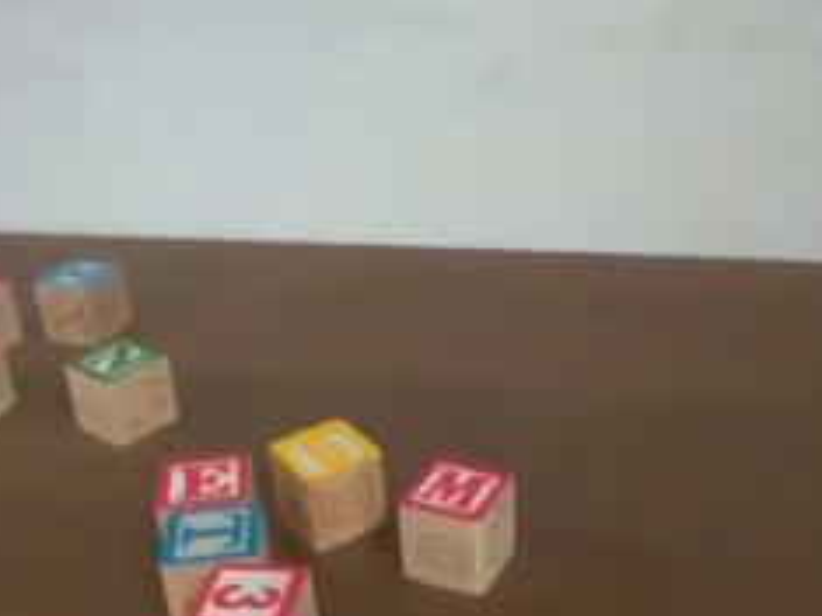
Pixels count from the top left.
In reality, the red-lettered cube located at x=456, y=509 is 3.7cm wide.
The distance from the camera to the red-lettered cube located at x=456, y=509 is 37.0cm.
